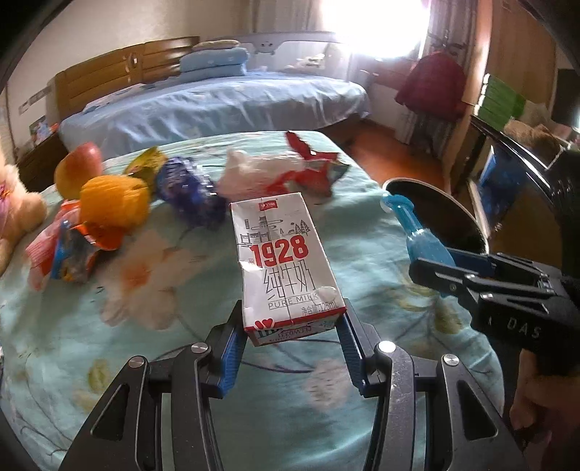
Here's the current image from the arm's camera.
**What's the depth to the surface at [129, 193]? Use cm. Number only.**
16.3

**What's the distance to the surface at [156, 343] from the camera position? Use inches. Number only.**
4.7

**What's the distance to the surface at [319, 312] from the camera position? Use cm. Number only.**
9.5

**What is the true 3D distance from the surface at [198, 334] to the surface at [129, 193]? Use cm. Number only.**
14.6

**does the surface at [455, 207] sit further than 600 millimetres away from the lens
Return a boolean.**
false

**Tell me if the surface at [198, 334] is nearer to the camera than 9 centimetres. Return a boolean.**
false

